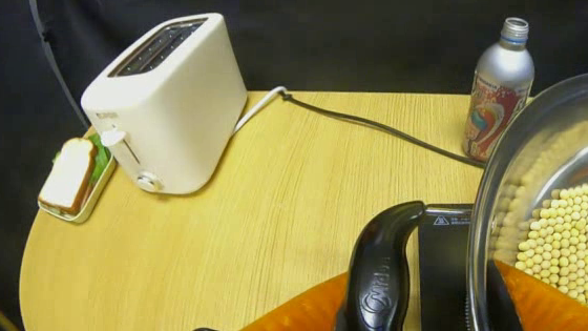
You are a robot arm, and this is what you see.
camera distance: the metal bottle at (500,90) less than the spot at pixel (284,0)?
yes
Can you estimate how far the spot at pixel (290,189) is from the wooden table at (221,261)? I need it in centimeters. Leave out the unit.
12.2
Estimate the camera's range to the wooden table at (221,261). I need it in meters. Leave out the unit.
0.338
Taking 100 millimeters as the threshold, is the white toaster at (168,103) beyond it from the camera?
yes
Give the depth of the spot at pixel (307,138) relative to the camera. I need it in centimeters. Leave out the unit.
44.0
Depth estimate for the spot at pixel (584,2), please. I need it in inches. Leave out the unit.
13.1
